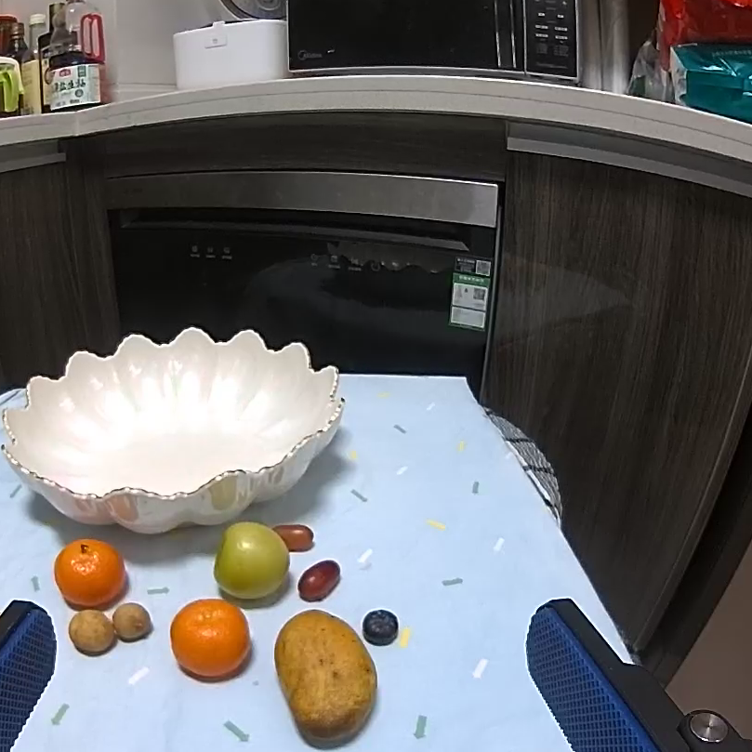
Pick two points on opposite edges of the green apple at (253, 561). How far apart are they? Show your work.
Real size: about 4.4 cm
Edge pixels: (217, 553), (287, 570)
Apparent size = sqrt((287 - 217)^2 + (570 - 553)^2) = 72 px
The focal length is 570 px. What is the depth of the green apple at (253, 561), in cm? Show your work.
Depth = focal length * real size / apparent size = 570 * 4.4 / 72 = 34.8 cm
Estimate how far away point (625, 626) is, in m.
0.72
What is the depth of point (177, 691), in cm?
29.0
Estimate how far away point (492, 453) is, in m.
0.48
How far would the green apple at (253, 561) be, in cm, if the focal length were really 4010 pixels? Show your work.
Depth = focal length * real size / apparent size = 4010 * 4.4 / 72 = 245.1 cm
